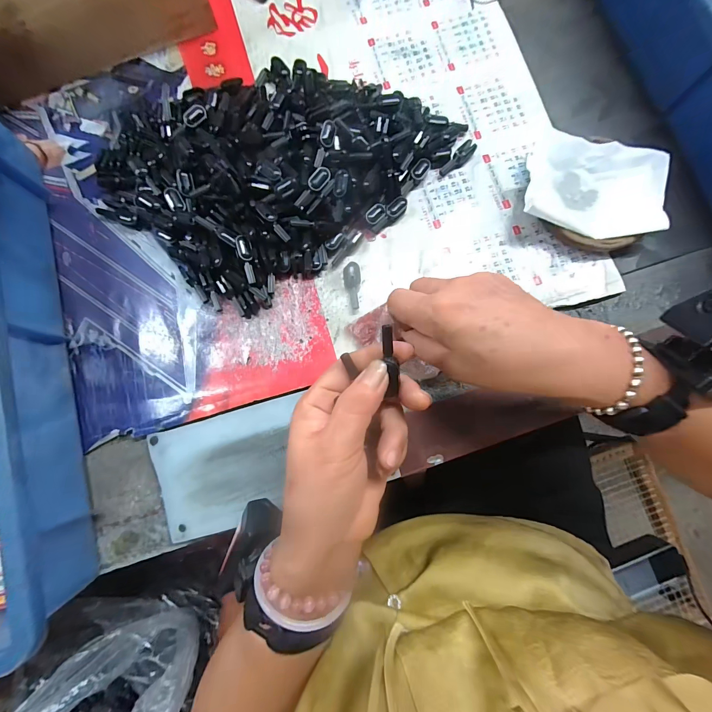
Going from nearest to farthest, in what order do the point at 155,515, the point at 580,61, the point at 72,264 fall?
the point at 155,515 → the point at 72,264 → the point at 580,61

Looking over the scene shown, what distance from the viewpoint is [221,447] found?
0.28m

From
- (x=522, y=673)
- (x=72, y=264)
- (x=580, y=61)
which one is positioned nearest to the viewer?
(x=522, y=673)

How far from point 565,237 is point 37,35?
0.52 m

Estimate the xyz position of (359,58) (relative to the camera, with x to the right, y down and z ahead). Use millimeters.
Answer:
(4, -314, 344)

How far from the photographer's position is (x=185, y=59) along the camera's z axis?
343 millimetres

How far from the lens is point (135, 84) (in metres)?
0.34

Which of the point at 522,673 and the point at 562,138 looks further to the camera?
the point at 562,138

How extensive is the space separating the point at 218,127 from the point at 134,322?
204mm

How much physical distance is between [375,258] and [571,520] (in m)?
0.43

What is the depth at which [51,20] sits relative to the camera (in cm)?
29.6

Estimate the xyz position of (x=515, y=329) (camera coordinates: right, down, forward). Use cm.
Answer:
(9.4, -1.6, 19.2)

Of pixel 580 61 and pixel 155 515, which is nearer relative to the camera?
pixel 155 515

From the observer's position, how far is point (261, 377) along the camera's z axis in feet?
0.96

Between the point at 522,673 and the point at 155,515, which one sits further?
the point at 155,515

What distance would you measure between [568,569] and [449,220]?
0.35 metres

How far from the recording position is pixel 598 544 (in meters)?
0.41

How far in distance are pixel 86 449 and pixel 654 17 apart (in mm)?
652

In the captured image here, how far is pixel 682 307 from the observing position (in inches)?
7.08

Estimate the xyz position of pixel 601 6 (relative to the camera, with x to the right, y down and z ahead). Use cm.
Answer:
(26.0, -37.0, 34.5)

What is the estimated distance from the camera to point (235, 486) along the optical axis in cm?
27.6

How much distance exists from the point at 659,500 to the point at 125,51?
1018mm

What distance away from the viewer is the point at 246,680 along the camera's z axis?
213mm
